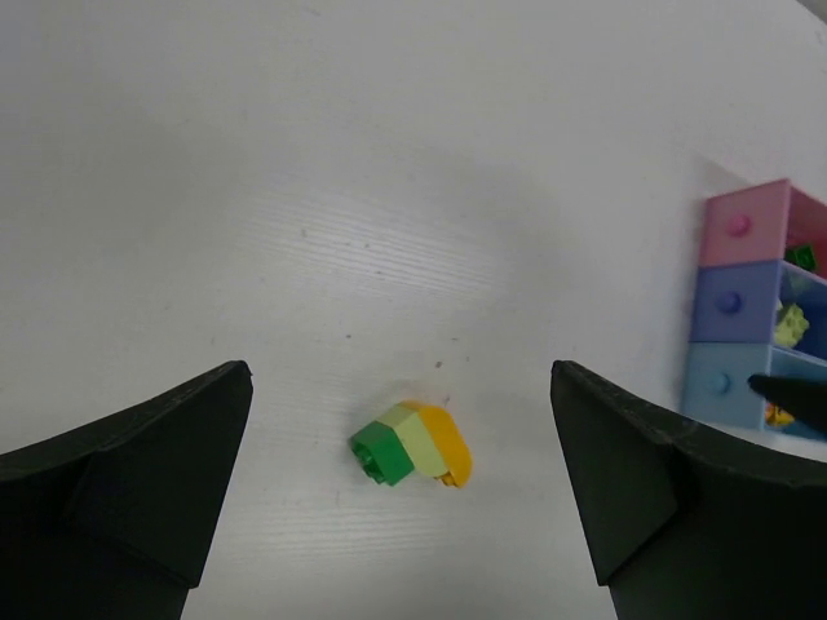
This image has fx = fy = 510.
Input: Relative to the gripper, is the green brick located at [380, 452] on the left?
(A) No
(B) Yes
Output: B
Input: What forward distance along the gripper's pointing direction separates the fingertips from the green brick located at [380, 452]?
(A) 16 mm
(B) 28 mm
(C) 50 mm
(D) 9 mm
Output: C
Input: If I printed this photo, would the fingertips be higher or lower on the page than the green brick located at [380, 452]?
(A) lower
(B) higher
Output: B
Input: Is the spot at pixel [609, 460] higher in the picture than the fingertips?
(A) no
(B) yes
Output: A
